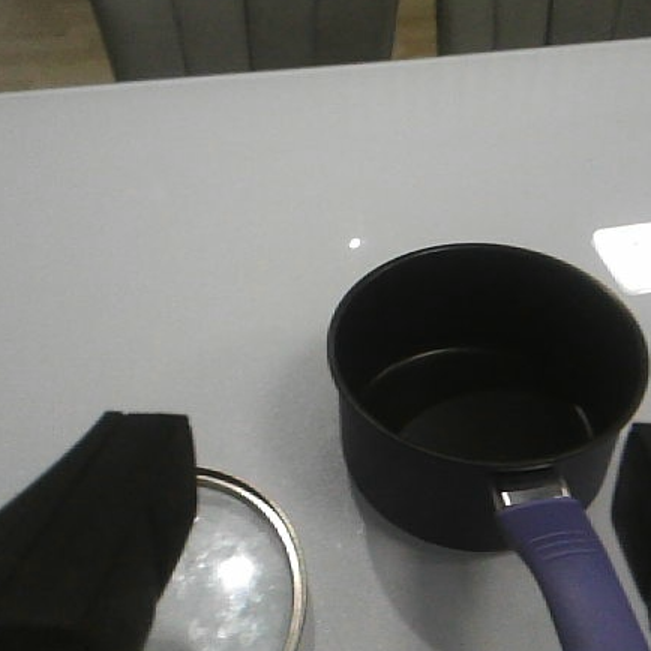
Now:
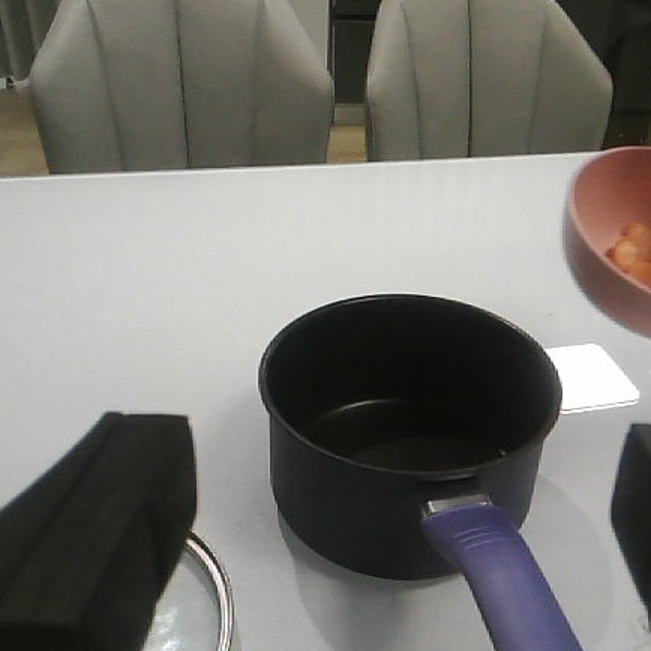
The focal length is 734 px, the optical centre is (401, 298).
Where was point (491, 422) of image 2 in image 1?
[568, 378]
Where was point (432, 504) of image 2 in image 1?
[507, 496]
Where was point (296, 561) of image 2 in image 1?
[367, 526]
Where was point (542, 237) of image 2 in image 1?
[629, 146]
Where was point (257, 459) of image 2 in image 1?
[326, 412]
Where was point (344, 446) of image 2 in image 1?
[414, 400]
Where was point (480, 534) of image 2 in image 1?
[559, 546]
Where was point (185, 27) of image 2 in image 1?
out of view
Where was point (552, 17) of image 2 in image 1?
out of view
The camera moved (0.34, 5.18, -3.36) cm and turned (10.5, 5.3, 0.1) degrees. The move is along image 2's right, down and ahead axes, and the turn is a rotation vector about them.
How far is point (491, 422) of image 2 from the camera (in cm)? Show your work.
Same point in image 1: (568, 378)
Lens distortion: small
Corrected for the turn = (568, 378) rotated by (-10.5, -5.3, -0.1) degrees = (503, 516)
Shift in y = 516 - 422 = 94 px
Pixels from centre = 516 - 298 = 218 px
Depth = (focal length * move down - pixels from centre * move ahead) / shift = (734 * 5.18 - 218 * (-3.36)) / 94 = (3802.12 - (-732.48)) / 94 = 4534.6 / 94 = 48.2 cm
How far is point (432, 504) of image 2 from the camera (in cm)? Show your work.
Same point in image 1: (507, 496)
Lens distortion: small
Corrected for the turn = (507, 496) rotated by (-10.5, -5.3, -0.1) degrees = (444, 647)
Shift in y = 647 - 504 = 143 px
Pixels from centre = 647 - 298 = 349 px
Depth = (focal length * move down - pixels from centre * move ahead) / shift = (734 * 5.18 - 349 * (-3.36)) / 143 = (3802.12 - (-1172.64)) / 143 = 4974.76 / 143 = 34.8 cm
